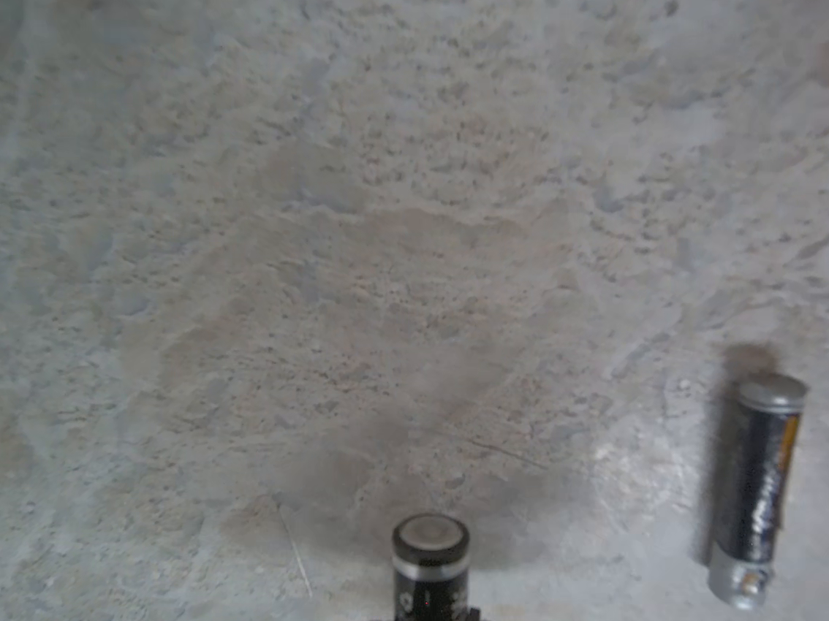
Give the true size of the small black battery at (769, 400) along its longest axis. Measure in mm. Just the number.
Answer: 42
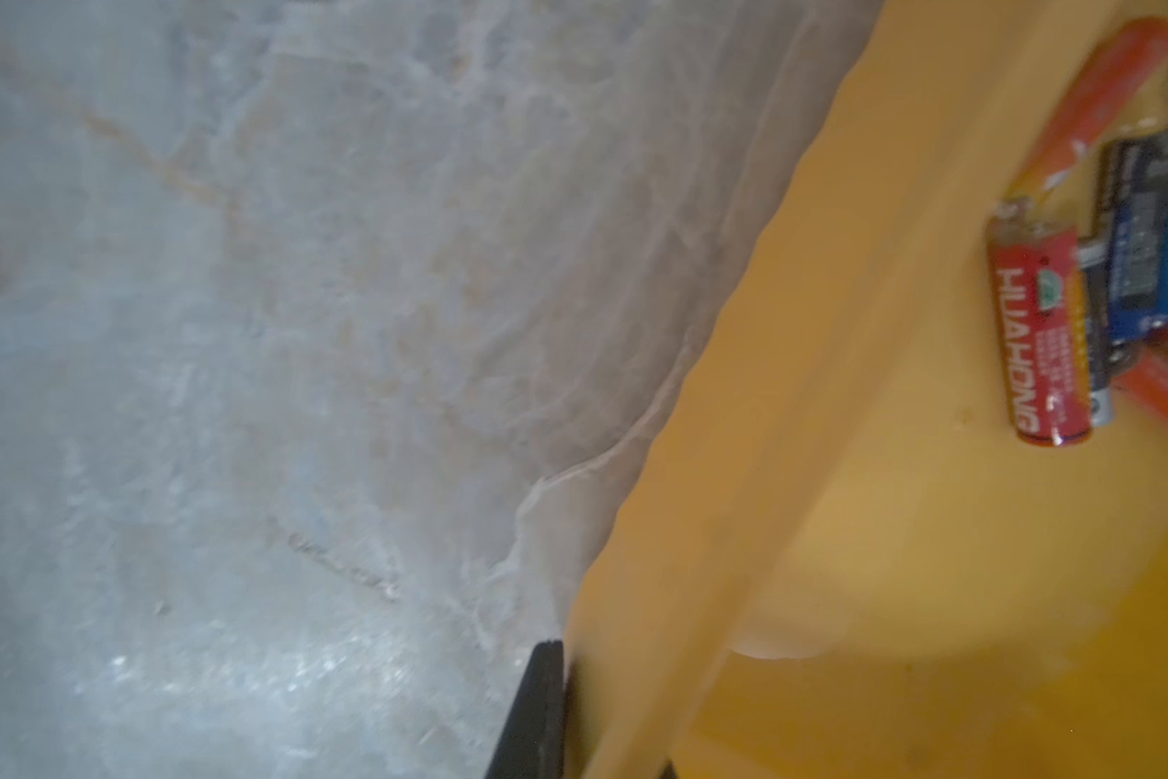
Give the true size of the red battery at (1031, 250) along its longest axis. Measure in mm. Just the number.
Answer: 57
